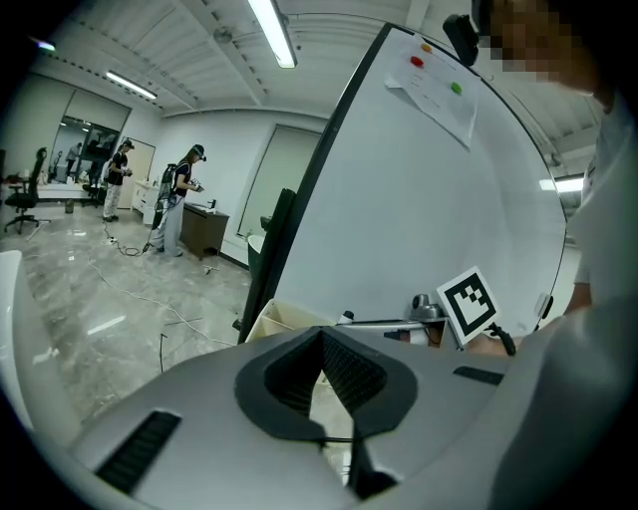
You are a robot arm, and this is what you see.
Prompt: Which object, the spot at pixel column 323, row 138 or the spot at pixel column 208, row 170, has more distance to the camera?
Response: the spot at pixel column 208, row 170

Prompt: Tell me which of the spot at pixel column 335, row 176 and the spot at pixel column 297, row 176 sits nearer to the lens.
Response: the spot at pixel column 335, row 176

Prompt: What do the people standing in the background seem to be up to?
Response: They seem to be operating handheld devices while wearing headgear.

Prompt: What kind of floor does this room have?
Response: It has a shiny, grey, marble-like floor.

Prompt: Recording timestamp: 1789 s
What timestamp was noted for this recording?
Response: 1789 s

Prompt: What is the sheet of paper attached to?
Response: The paper is pinned to the upper part of the whiteboard.

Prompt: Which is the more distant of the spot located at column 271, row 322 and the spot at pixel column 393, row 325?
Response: the spot located at column 271, row 322

